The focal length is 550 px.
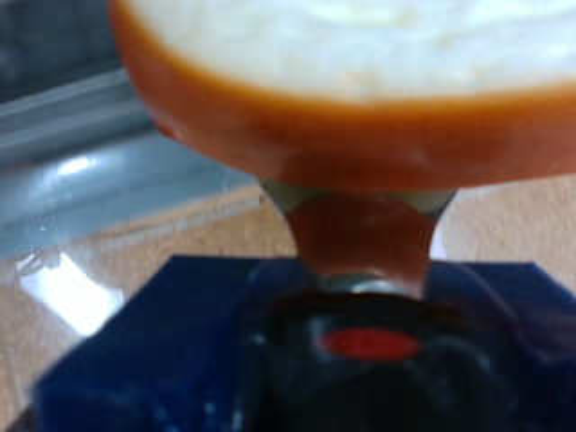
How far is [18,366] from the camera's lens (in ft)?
0.712

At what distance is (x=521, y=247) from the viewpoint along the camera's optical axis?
0.228 meters

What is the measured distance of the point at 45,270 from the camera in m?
0.227

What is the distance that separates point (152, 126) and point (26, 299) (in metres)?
0.109

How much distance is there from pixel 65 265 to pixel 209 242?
5.9 cm

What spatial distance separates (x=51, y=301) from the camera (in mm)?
224

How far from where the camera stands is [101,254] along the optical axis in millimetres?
228

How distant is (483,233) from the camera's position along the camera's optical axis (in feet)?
0.754

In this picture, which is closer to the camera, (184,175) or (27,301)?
(184,175)

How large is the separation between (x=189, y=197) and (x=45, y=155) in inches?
1.66

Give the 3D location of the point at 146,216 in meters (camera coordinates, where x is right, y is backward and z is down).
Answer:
(-0.045, -0.165, 0.001)

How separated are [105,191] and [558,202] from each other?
18.1 centimetres

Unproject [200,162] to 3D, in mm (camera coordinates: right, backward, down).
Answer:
(-29, -164, -16)

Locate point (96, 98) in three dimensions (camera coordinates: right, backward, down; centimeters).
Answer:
(-5.6, -15.3, -3.2)

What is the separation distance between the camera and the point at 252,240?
0.754 ft

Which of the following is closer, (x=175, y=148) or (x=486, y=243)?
(x=175, y=148)

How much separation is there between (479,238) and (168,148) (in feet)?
0.443

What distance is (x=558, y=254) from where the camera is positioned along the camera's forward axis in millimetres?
227

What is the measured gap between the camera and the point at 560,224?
23.1 cm

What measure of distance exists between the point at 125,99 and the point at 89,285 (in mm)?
100

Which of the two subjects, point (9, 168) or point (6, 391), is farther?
point (6, 391)
